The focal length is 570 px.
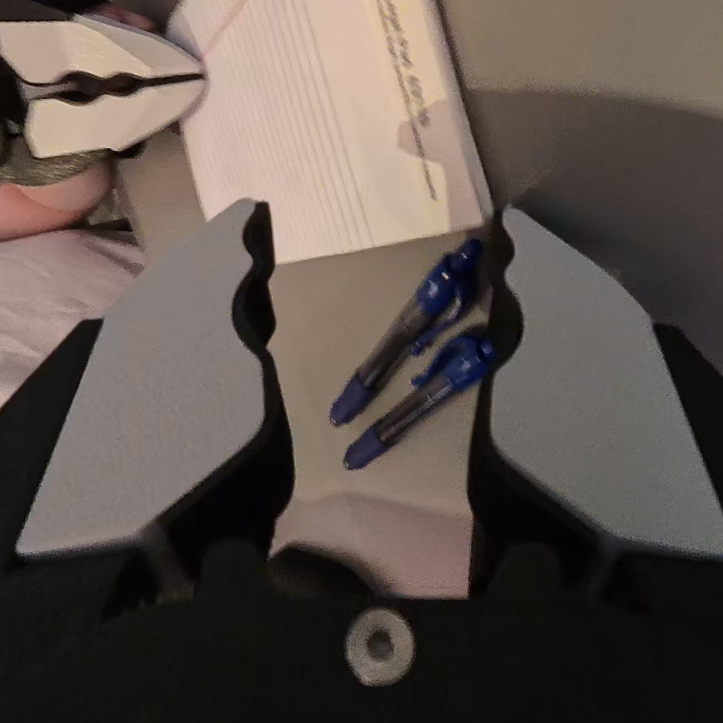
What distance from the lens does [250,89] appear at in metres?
0.220

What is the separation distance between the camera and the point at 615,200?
4.47 inches

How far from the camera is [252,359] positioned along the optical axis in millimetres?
84

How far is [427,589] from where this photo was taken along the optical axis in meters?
0.268

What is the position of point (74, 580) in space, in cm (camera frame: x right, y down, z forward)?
(-2.8, 2.1, 6.3)

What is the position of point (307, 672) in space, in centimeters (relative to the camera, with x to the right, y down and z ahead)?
(-0.4, 2.5, 5.3)

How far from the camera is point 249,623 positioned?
2.20 inches

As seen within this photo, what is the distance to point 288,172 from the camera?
8.70 inches

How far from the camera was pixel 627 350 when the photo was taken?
0.085 meters

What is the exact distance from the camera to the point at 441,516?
0.231 m

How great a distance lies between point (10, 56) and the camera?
0.794ft

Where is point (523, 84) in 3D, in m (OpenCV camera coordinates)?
(0.037, -0.064, 0.118)
